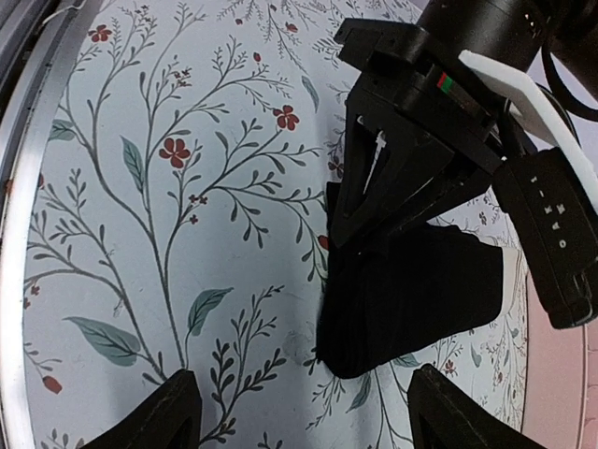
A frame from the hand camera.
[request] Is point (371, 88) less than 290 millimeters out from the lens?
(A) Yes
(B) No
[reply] A
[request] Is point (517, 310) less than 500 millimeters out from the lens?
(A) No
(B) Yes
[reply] B
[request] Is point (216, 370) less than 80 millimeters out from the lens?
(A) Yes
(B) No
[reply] B
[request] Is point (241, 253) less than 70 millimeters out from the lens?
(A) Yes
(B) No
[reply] B
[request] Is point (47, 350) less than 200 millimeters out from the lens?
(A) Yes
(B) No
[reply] A
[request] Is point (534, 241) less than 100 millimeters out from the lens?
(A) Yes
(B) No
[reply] A
